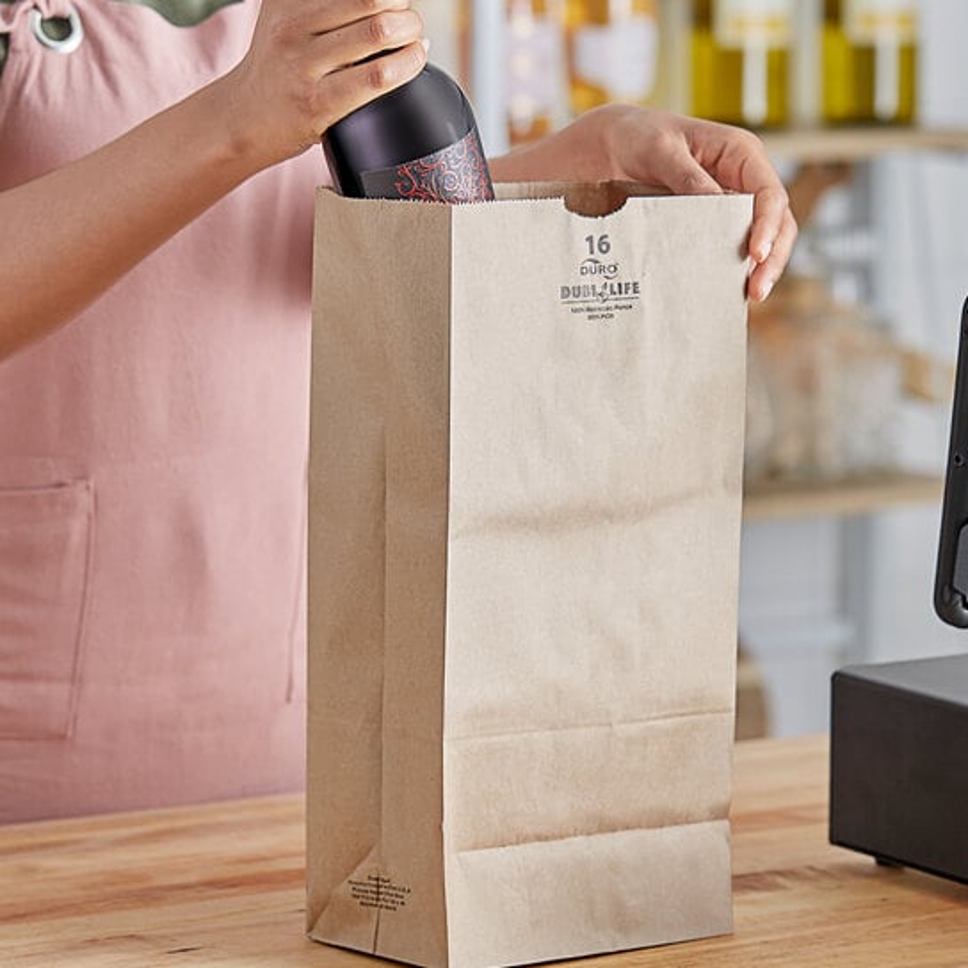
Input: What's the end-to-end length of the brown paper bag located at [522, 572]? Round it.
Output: 0.4 m
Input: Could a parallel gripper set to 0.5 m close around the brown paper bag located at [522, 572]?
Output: Yes
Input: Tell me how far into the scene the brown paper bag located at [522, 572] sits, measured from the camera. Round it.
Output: 1.8 m
